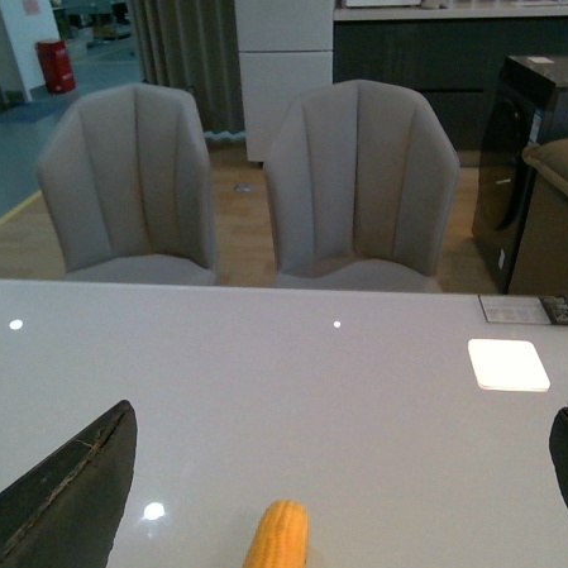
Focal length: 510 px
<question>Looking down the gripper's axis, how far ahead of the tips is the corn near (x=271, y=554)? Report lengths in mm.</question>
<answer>157 mm.</answer>
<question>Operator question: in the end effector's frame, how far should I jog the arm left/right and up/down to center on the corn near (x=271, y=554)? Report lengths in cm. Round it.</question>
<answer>Left: 3 cm, then down: 28 cm.</answer>
